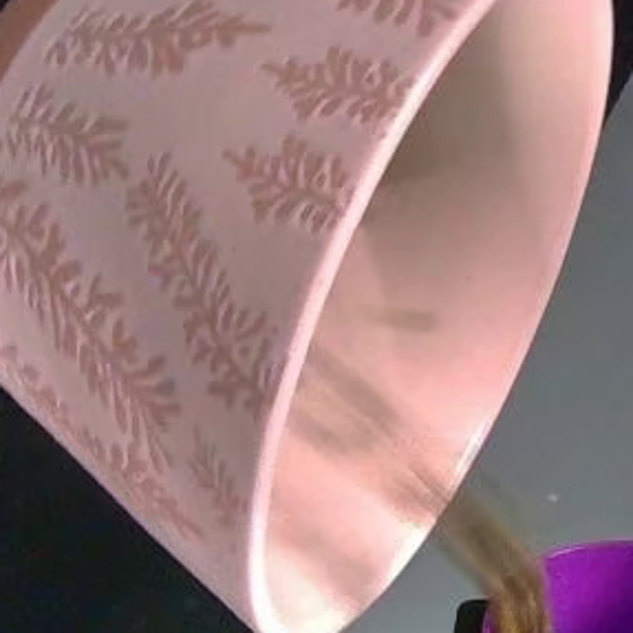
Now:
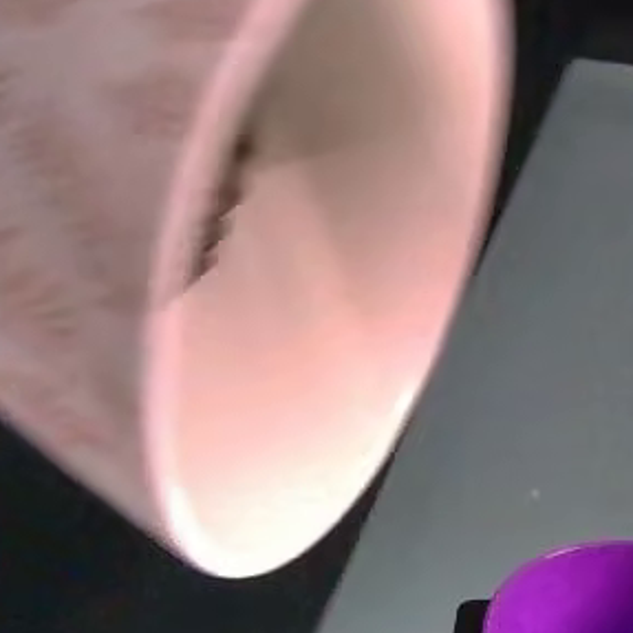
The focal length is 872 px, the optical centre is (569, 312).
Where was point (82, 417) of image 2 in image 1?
[174, 499]
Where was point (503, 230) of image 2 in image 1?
hidden
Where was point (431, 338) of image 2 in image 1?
[502, 383]
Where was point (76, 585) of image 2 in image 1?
[113, 597]
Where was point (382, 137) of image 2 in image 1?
[471, 172]
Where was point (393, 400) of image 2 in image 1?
[460, 447]
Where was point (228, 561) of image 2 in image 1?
out of view
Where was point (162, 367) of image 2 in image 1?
[270, 465]
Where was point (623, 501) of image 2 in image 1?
out of view
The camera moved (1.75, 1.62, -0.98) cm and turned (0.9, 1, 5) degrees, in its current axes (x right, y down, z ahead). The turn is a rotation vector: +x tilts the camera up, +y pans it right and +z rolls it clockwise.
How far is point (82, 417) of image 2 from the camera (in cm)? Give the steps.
Match in image 1: (174, 499)
Lens distortion: small
Corrected for the turn = (174, 499) rotated by (-0.9, -1, -5) degrees = (173, 550)
Shift in y = 550 - 417 = 133 px
Pixels from centre = 550 - 312 = 238 px
Depth = (focal length * move down - pixels from centre * move ahead) / shift = (872 * 1.62 - 238 * (-0.98)) / 133 = (1412.64 - (-233.24)) / 133 = 1645.88 / 133 = 12.4 cm
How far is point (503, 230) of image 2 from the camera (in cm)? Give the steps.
Match in image 1: hidden, so can't triangulate
Depth by eye ~ 87.1 cm
